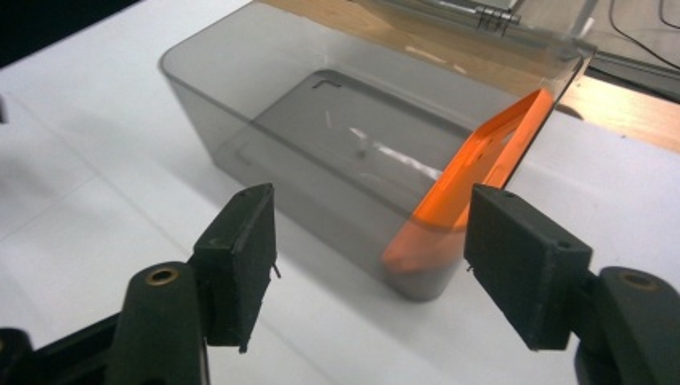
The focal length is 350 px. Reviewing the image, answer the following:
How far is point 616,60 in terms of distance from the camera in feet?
4.58

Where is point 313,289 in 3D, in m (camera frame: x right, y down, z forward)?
(-0.017, 0.066, 0.236)

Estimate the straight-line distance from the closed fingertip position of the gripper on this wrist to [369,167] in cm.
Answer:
18.3

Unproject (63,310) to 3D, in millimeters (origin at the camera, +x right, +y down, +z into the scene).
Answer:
(-190, 82, 238)

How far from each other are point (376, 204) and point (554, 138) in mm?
227

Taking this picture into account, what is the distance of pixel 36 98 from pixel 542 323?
498 mm

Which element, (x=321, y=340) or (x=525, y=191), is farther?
(x=525, y=191)

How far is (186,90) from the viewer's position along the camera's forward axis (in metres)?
0.22

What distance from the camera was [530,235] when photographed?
0.07 metres

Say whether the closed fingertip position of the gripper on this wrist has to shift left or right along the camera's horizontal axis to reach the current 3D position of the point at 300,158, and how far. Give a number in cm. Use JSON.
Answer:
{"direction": "left", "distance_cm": 2.8}

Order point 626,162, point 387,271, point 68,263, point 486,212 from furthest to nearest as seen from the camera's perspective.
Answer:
point 626,162 > point 68,263 > point 387,271 > point 486,212

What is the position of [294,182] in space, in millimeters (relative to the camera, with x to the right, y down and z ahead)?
(-27, -6, 208)

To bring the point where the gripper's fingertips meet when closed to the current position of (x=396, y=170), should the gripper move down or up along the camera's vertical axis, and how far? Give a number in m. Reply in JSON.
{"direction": "up", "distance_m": 0.024}

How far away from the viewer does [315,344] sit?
0.709 feet

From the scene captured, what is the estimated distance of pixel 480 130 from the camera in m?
0.29

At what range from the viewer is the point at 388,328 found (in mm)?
219

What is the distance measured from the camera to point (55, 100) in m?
0.37

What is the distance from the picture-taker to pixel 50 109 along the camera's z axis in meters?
0.36

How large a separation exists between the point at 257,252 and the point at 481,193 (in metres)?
0.06

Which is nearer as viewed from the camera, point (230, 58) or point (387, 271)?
point (387, 271)

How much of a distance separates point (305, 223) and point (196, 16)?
14.51 inches

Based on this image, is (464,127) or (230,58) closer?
(230,58)

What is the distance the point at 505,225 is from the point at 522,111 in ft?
0.69

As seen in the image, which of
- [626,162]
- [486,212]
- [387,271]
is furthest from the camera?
[626,162]

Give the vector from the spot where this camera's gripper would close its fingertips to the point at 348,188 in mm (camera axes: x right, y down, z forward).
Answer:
(-4, -8, 54)

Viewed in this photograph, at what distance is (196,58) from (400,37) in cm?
24.1

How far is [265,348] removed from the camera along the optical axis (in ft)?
0.71
